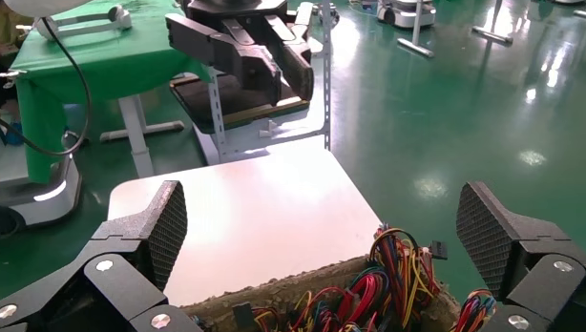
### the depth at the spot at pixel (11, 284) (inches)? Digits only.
67.6

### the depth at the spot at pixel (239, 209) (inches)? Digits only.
36.7

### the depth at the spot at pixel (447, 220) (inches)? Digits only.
65.8

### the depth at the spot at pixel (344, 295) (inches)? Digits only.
16.8

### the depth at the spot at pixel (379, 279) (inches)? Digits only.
16.3

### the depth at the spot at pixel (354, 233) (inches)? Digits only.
33.9

